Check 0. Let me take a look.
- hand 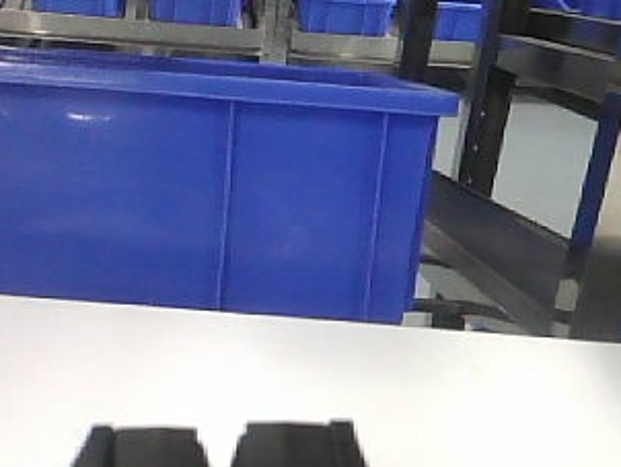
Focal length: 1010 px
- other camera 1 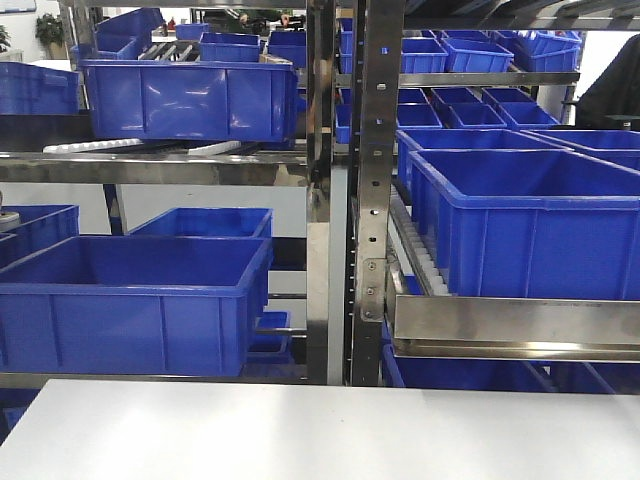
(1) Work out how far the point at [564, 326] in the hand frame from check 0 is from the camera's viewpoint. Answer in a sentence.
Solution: I'd estimate 29.3 inches.
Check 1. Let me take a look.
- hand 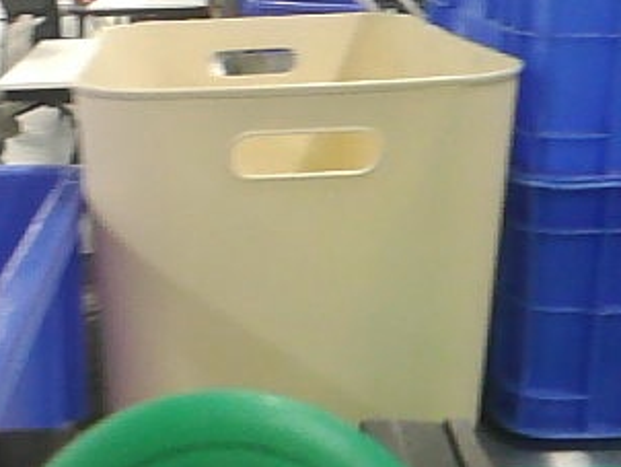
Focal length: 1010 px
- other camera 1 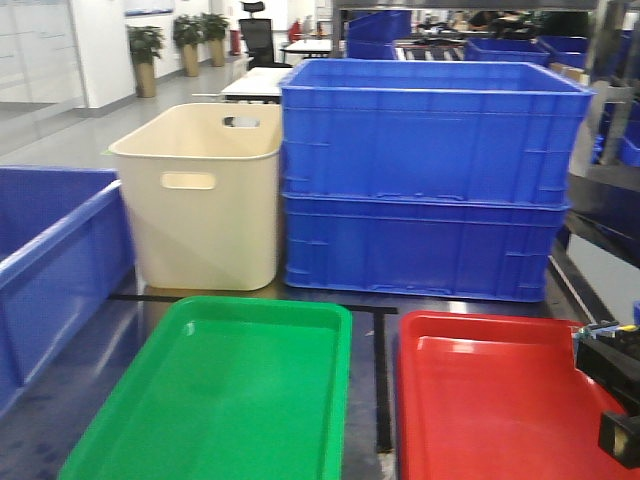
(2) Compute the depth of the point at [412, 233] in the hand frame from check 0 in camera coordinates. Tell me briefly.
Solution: Estimated at 27.2 inches.
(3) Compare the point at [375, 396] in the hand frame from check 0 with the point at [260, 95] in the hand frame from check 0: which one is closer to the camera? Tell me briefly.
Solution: The point at [375, 396] in the hand frame from check 0.
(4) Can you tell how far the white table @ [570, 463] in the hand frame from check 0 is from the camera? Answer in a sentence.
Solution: I'd say 20.1 inches.
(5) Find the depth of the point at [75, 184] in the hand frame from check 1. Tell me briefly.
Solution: About 23.1 inches.
